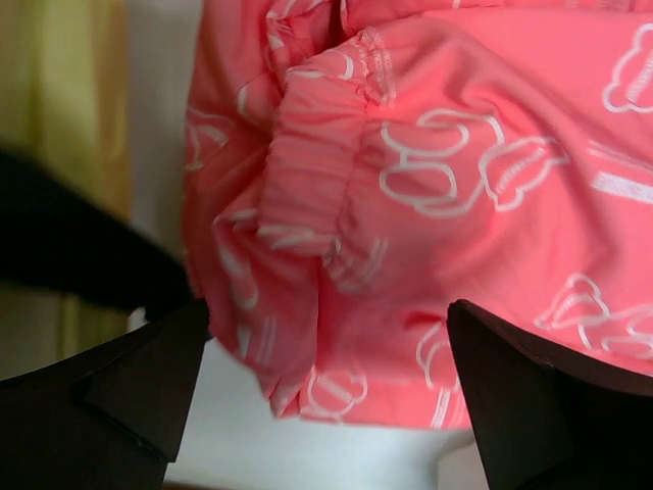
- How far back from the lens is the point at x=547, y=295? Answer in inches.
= 6.2
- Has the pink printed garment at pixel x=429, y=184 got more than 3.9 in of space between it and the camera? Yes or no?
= yes
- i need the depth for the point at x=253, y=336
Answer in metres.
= 0.150
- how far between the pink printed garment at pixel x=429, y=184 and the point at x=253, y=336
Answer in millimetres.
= 84
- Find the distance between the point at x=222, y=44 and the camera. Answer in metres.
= 0.141
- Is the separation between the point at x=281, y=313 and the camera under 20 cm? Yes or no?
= yes
